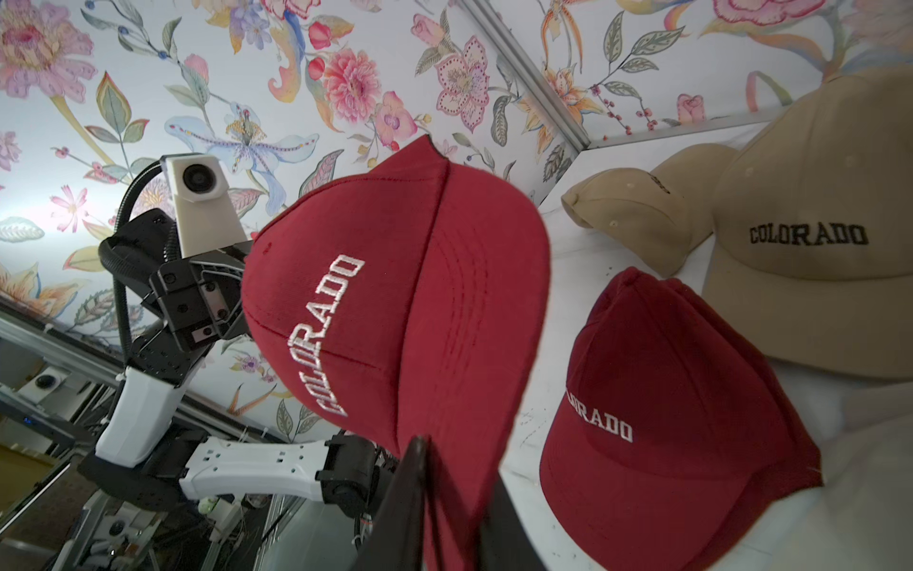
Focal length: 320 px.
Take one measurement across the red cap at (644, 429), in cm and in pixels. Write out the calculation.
True size: about 20.7 cm
Opposite edges: (560, 520), (728, 340)
Size in the image = sqrt((728 - 560)^2 + (520 - 340)^2) = 246 px
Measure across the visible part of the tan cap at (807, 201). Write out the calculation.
True size: about 20.5 cm
Opposite edges: (807, 94), (807, 364)
Size in the image = 364 - 94 = 270 px
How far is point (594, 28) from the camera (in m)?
0.554
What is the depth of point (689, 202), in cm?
40.9
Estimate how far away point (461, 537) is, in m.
0.067
